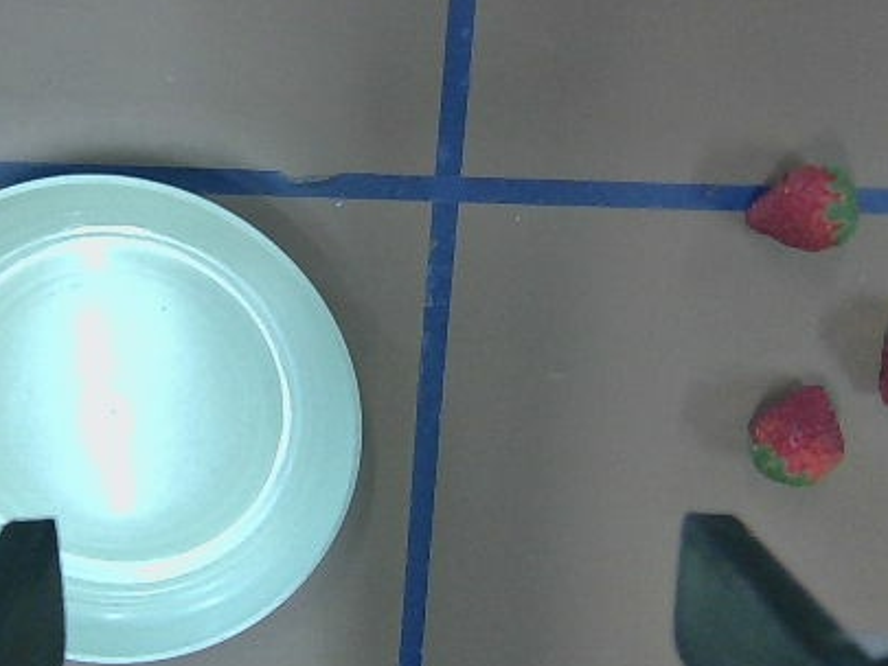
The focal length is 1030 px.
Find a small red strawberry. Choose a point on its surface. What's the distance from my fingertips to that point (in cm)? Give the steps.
Where the fingertips would meet: pixel (367, 541), depth ≈ 15.9 cm
Small red strawberry: pixel (810, 209), depth ≈ 36.2 cm
Ahead = object depth - fingertip depth = 36.2 - 15.9 = 20.3 cm
Right of the fingertips ≈ 17.1 cm
Down from the fingertips ≈ -6.8 cm
Straight-line distance = √(ahead² + right² + down²) = √(20.3² + 17.1² + (-6.8)²) = 27.4 cm
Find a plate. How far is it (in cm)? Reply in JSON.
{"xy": [97, 356], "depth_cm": 40.1}
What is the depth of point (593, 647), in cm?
44.1
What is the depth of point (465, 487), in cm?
42.2
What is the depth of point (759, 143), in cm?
38.4
